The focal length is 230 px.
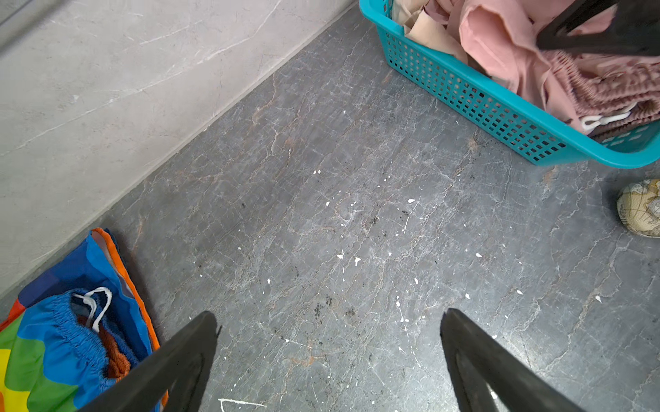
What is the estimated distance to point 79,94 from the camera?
31.3cm

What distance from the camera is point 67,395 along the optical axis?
0.32m

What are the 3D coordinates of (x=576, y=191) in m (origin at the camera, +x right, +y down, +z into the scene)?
(0.317, -0.006, 0.296)

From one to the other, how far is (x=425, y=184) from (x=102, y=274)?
51.5 cm

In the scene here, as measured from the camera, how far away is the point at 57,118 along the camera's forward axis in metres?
0.32

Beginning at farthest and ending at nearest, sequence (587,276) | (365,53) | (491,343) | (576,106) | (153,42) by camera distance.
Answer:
1. (365,53)
2. (153,42)
3. (587,276)
4. (576,106)
5. (491,343)

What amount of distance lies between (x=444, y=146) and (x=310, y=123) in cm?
21.6

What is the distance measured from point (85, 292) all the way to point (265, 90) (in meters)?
0.41

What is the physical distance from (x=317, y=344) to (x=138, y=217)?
1.225 feet

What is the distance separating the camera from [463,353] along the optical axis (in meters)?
0.08

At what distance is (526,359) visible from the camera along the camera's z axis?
0.861 feet

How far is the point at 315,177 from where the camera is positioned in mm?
368

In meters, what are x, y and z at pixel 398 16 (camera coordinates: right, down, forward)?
(0.093, -0.228, 0.311)

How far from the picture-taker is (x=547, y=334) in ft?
0.87

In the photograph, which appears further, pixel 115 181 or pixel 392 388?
pixel 115 181

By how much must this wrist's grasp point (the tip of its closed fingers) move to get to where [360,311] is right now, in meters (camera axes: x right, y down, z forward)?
(0.042, 0.092, 0.213)

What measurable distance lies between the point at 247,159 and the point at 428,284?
33.4cm

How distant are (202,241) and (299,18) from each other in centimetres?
40.7

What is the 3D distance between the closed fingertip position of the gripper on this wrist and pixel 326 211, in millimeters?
259

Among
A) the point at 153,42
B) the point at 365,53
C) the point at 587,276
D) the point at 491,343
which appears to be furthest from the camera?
the point at 365,53

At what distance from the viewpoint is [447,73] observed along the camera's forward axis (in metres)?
0.29

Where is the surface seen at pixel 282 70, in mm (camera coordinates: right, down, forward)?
(-88, -225, 438)

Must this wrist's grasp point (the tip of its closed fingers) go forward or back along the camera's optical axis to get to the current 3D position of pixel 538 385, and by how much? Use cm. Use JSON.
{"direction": "back", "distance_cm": 4.0}

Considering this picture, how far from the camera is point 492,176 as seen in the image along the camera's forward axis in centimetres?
32.0

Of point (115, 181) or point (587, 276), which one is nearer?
point (587, 276)

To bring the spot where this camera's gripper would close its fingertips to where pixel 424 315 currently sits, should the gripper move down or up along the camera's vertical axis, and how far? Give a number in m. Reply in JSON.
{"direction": "down", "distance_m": 0.089}
